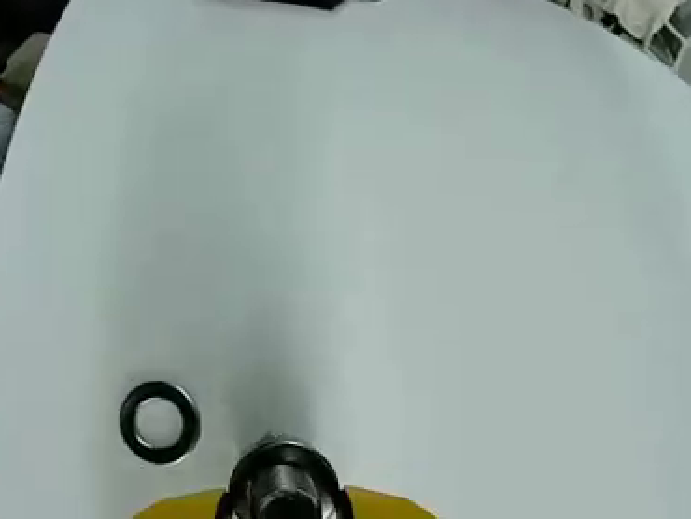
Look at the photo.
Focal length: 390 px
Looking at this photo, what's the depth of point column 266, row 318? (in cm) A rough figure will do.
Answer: about 16 centimetres
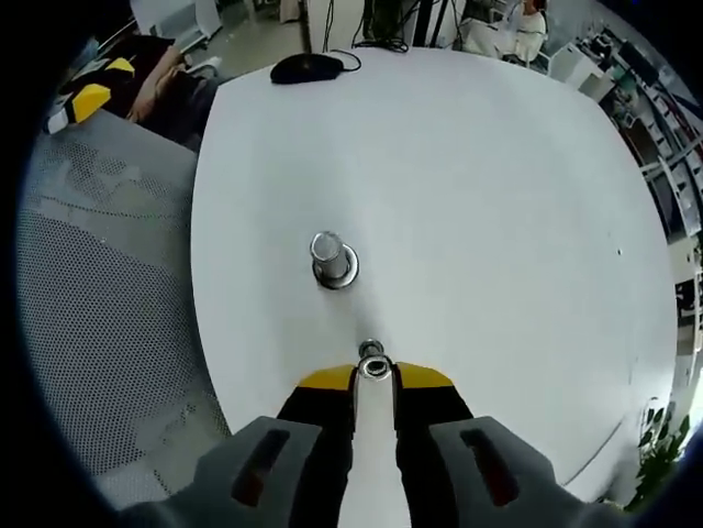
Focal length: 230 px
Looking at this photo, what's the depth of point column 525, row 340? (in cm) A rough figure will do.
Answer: about 18 centimetres
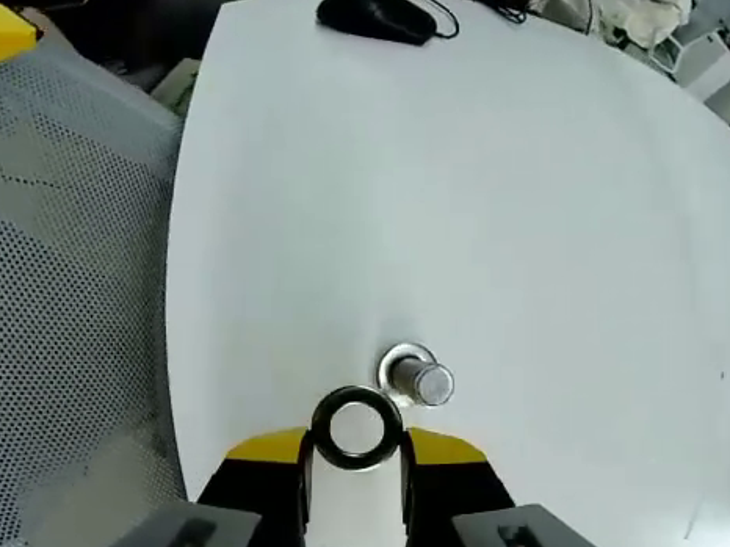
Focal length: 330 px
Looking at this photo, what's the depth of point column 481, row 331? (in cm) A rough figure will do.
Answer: about 21 centimetres
